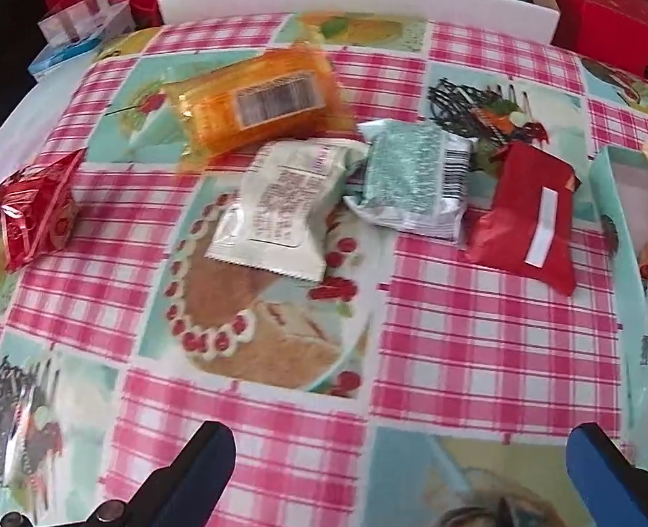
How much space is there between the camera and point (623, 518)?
0.180 ft

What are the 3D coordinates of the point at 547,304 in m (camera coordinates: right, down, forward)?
(0.111, 0.019, 0.178)

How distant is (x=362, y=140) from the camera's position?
241mm

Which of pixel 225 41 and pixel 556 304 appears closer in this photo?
pixel 556 304

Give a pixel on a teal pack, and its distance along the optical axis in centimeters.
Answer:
[417, 180], 19.1 centimeters

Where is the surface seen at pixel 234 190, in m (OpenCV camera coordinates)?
(-0.053, -0.043, 0.230)

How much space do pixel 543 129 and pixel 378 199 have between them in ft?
0.468

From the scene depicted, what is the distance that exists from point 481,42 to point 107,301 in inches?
12.59

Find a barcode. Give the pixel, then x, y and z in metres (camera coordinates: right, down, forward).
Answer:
(259, 101), at (-0.039, -0.091, 0.213)

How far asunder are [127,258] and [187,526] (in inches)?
6.92

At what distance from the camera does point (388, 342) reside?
17.7 cm

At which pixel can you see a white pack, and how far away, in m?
(282, 206), 0.197 m

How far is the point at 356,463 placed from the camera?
152 mm

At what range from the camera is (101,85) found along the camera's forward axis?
11.76 inches

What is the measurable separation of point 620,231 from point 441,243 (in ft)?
0.324

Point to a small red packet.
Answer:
[37,209]

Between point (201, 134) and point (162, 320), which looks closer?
point (162, 320)

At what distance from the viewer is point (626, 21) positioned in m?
0.280

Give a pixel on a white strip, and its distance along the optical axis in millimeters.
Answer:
(542, 230), 172 millimeters

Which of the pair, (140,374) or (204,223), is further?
(204,223)

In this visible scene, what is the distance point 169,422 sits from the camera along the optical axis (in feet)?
0.555

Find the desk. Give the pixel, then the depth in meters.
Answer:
[466,321], 0.179 meters

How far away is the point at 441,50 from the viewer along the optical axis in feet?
0.883
